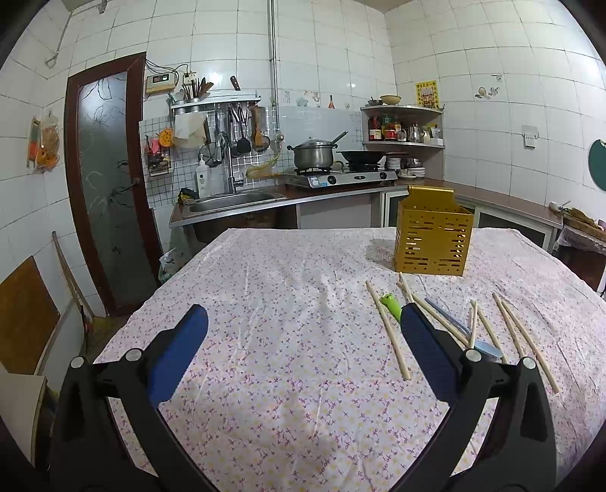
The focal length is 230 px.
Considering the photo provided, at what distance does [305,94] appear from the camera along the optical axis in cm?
154.6

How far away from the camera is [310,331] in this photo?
12.02 inches

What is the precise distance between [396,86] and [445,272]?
2.346 metres

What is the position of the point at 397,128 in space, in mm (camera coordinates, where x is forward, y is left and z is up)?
(1732, -820, 978)

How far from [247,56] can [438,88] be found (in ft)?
5.358

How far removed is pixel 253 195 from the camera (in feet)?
4.327

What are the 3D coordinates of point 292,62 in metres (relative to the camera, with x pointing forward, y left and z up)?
(1.407, 0.082, 1.378)

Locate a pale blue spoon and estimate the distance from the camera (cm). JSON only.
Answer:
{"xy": [460, 327], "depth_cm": 26.9}

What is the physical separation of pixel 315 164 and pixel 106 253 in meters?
1.606

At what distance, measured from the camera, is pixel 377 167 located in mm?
1549

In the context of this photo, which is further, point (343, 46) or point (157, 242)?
point (343, 46)

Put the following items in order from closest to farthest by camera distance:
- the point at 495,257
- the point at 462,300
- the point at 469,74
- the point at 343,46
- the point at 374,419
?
the point at 374,419, the point at 462,300, the point at 495,257, the point at 469,74, the point at 343,46

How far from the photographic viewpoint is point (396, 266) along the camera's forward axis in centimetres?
43.9

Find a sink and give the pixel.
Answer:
(235,199)

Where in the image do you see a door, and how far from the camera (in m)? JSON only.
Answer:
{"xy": [110, 182], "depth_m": 1.129}

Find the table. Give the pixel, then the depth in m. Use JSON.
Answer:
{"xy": [265, 341], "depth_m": 0.289}

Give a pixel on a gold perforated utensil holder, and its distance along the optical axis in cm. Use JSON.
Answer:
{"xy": [433, 241], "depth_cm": 39.8}

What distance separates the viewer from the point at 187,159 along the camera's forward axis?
1.329m

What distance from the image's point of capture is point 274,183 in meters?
1.649

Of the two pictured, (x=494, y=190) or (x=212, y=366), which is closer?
(x=212, y=366)

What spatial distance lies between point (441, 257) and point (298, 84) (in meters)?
1.671

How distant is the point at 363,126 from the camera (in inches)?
73.45

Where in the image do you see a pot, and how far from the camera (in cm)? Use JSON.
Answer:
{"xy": [314, 155], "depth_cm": 131.7}
